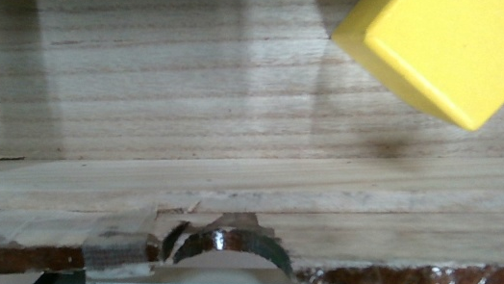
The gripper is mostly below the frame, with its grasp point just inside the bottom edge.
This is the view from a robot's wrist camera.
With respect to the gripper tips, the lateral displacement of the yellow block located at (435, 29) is 0.079 m right.
